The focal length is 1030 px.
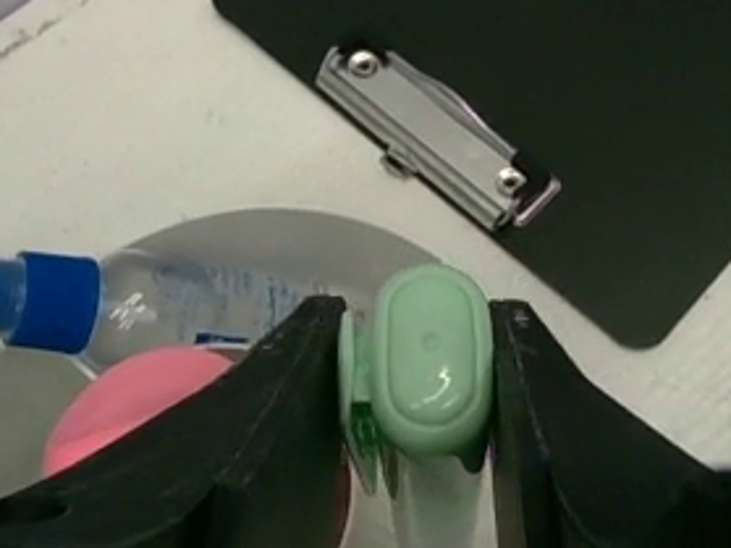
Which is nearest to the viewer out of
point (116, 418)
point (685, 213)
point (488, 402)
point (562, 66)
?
point (488, 402)

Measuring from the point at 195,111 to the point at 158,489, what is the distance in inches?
12.28

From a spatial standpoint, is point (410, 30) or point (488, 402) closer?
point (488, 402)

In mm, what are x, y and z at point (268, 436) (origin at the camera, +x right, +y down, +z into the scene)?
(-9, 15, 96)

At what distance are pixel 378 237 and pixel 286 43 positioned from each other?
15.6 centimetres

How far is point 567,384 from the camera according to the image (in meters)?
0.107

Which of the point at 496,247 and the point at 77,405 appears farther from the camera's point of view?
the point at 496,247

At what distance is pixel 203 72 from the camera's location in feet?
1.270

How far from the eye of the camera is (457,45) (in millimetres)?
371

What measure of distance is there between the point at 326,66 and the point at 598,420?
0.953 ft

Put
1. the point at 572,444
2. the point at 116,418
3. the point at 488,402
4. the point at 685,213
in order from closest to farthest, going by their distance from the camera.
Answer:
the point at 572,444, the point at 488,402, the point at 116,418, the point at 685,213

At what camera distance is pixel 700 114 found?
346 millimetres

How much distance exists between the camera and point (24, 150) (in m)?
0.388

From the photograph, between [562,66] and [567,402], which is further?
[562,66]

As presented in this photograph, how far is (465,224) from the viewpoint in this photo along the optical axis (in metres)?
0.348

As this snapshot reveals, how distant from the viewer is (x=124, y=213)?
1.218 feet

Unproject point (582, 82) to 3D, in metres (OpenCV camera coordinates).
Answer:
(0.078, -0.068, 0.358)

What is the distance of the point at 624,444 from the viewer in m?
0.090

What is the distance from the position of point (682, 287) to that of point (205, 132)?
17.8cm

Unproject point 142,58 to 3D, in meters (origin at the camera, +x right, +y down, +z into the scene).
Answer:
(-0.084, -0.082, 0.393)

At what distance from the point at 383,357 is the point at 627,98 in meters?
0.256

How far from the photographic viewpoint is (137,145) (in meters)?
0.381

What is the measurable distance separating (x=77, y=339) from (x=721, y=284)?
20.2 cm
